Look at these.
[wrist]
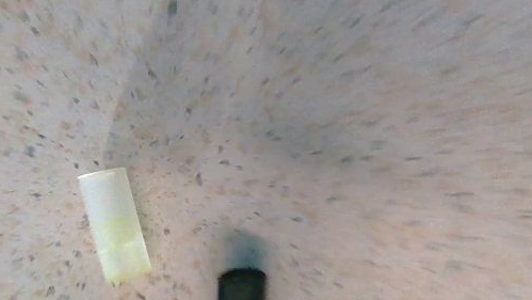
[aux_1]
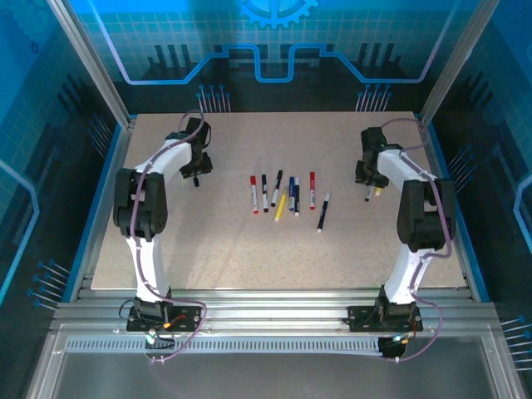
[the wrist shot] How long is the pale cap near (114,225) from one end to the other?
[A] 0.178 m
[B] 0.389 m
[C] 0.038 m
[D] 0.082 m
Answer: [C] 0.038 m
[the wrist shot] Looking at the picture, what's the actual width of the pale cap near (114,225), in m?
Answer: 0.016 m.
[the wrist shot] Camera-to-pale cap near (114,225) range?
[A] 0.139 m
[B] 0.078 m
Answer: [A] 0.139 m
